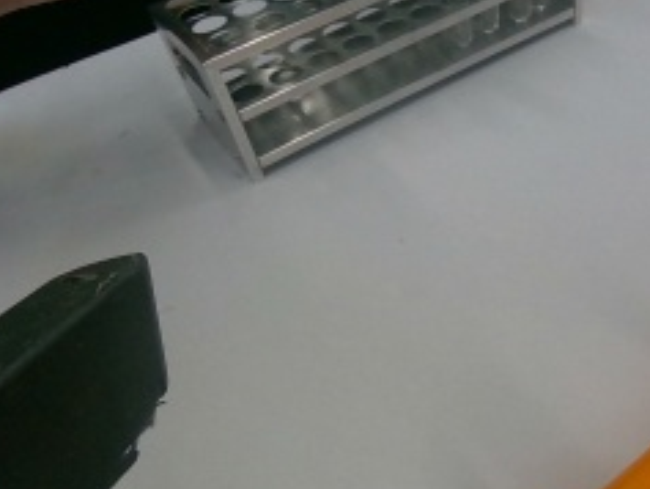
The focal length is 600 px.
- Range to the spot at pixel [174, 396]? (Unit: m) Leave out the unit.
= 0.249
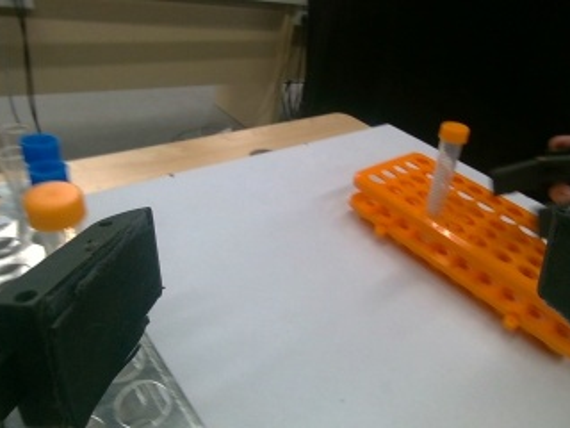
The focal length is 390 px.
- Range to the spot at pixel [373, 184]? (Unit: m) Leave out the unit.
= 0.378
